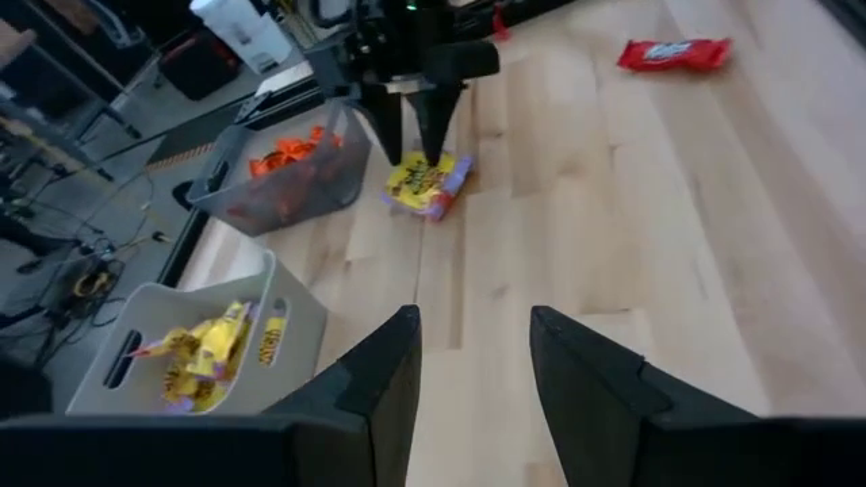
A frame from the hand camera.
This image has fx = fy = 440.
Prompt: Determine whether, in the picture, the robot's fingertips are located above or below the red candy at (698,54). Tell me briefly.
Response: In the picture, the robot's fingertips are below the red candy at (698,54).

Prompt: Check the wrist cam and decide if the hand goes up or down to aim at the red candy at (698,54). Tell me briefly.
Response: Move up in the image.

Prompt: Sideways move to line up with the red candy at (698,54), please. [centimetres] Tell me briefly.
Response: It's 21.1cm right.

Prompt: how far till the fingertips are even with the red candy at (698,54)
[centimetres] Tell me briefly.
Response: About 30.6cm.

